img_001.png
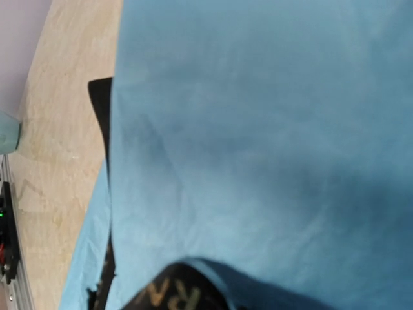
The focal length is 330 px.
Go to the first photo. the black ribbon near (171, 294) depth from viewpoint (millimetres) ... 57
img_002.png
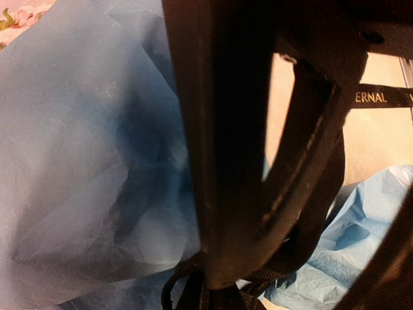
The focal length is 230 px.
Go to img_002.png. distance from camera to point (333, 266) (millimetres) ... 100
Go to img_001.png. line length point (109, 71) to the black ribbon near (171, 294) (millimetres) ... 234
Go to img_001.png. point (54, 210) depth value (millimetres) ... 323
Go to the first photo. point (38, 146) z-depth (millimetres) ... 408
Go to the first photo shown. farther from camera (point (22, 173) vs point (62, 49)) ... point (22, 173)
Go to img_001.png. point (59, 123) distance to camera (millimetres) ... 349
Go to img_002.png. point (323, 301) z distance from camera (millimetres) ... 97
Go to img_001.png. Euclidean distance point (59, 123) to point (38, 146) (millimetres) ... 85
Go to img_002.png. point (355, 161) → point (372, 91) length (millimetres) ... 85
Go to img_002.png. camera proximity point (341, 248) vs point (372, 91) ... point (341, 248)
